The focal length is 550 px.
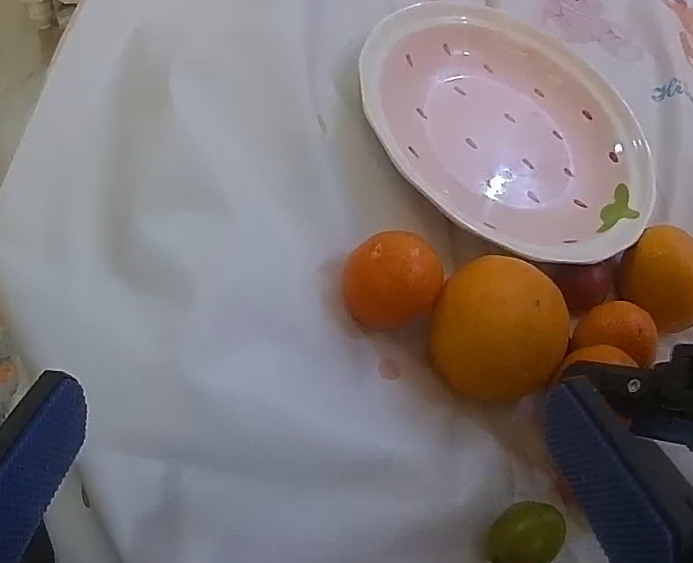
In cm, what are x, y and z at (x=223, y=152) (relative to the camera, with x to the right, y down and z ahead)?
(-5.6, -5.9, 24.0)

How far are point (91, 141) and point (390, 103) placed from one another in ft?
0.55

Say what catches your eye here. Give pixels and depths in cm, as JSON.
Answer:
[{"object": "white cloth", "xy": [221, 275], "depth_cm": 21.6}]

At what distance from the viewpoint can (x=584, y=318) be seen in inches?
9.85

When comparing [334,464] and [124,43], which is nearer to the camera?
[334,464]

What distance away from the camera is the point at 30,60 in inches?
33.36

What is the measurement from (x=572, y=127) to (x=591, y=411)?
293mm

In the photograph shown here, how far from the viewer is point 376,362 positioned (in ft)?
0.75

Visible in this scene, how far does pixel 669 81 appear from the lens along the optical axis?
0.38 m

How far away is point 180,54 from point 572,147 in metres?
0.25

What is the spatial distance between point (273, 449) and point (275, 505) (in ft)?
0.07

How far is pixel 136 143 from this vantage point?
0.803ft

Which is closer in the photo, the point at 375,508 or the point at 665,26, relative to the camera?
the point at 375,508

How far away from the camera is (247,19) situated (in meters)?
0.27

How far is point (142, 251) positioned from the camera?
21.8 centimetres

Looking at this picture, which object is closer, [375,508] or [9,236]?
[375,508]

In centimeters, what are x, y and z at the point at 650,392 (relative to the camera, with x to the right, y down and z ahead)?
(10.6, 4.1, 16.7)

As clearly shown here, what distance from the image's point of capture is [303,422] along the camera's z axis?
0.20 metres
